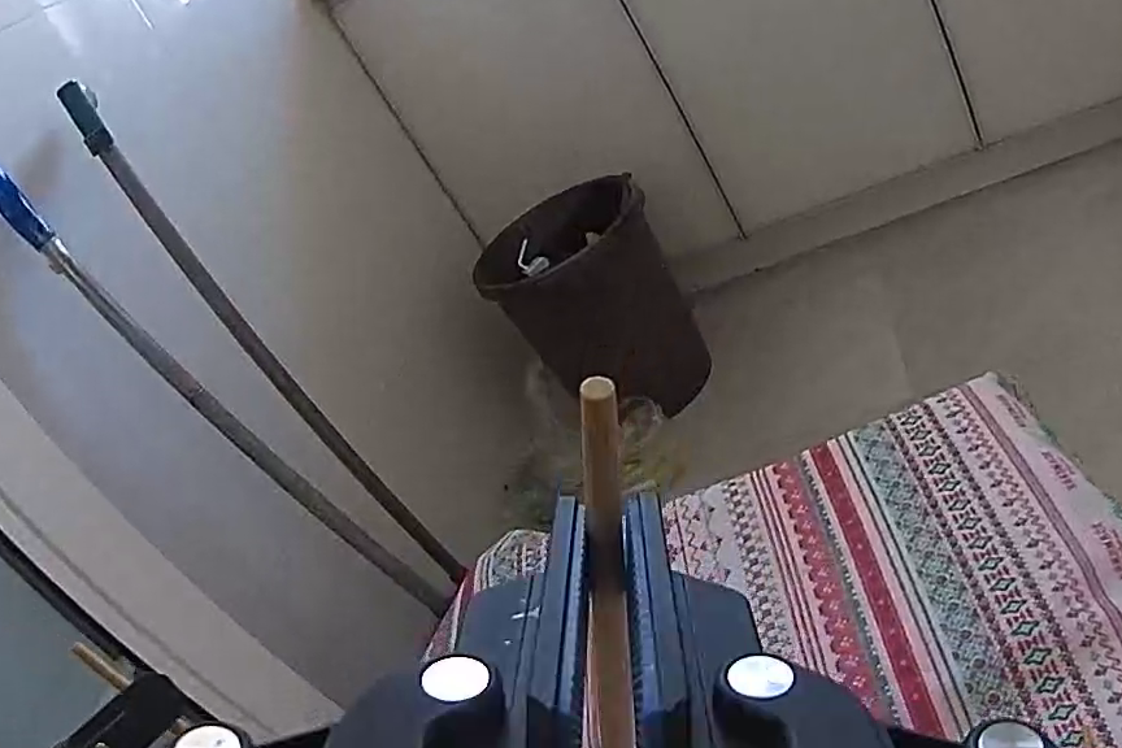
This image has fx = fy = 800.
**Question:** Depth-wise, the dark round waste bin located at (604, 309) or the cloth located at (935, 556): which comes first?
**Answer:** The cloth

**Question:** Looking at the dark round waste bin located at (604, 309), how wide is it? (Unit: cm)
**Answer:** Roughly 21.5 cm

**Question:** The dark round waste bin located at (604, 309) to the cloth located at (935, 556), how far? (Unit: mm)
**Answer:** Roughly 646 mm

